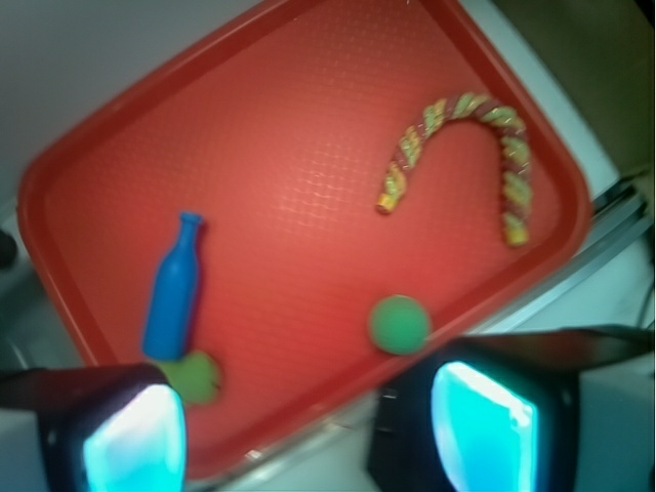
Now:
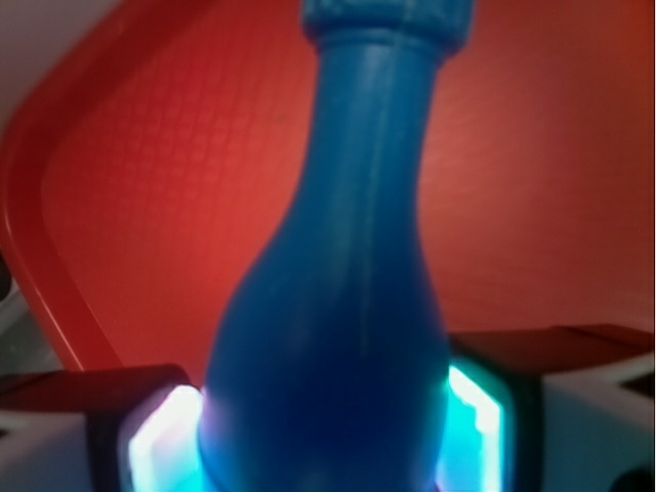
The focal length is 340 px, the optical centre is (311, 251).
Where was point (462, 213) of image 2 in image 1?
[263, 207]
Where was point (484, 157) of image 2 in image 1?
[273, 179]
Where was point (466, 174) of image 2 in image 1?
[265, 188]
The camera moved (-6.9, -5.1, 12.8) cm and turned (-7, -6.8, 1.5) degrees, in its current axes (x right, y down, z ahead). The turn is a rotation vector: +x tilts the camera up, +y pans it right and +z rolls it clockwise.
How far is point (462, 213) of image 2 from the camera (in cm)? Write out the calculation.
Same point in image 1: (263, 207)
Lens distortion: small
With the camera's turn undone = (263, 207) rotated by (7, 6.8, -1.5) degrees = (301, 165)
Parallax in x = 301 - 462 = -161 px
Pixels from centre = 301 - 311 = -10 px
Depth = (focal length * move right - pixels from centre * move ahead) / parallax = (340 * (-6.9) - (-10) * 12.8) / (-161) = (-2346 - (-128)) / (-161) = -2218 / (-161) = 13.8 cm
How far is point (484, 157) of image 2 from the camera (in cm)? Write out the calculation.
Same point in image 1: (273, 179)
Lens distortion: small
With the camera's turn undone = (273, 179) rotated by (7, 6.8, -1.5) degrees = (310, 135)
Parallax in x = 310 - 484 = -174 px
Pixels from centre = 310 - 311 = -1 px
Depth = (focal length * move right - pixels from centre * move ahead) / parallax = (340 * (-6.9) - (-1) * 12.8) / (-174) = (-2346 - (-12.8)) / (-174) = -2333.2 / (-174) = 13.4 cm
